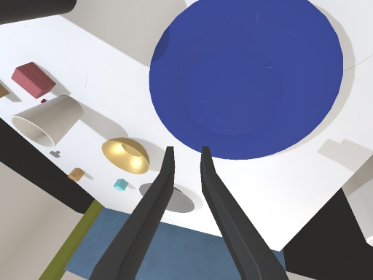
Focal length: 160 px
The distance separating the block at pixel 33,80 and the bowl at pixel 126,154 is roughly 20.0 cm.
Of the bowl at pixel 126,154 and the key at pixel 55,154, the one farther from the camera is the key.
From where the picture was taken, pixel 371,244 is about 31.7 cm away.
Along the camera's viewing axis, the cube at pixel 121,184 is 46.5 cm out.
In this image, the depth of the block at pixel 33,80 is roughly 24.4 cm.
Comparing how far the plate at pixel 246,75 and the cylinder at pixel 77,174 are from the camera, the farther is the cylinder.
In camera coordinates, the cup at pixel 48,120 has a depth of 24.0 cm.
